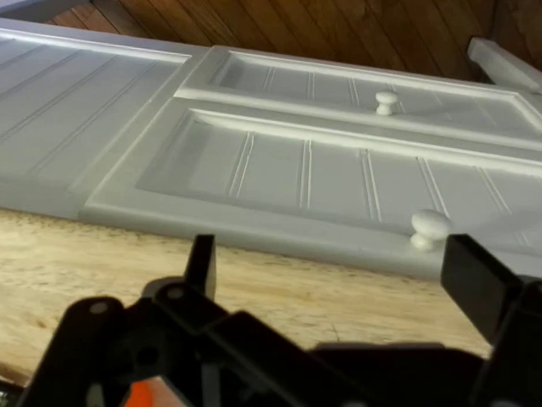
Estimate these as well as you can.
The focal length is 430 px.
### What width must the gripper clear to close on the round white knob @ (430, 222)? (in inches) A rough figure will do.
The width of the round white knob @ (430, 222) is 1 in.

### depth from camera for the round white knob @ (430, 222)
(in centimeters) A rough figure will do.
The distance from the camera to the round white knob @ (430, 222) is 28 cm.

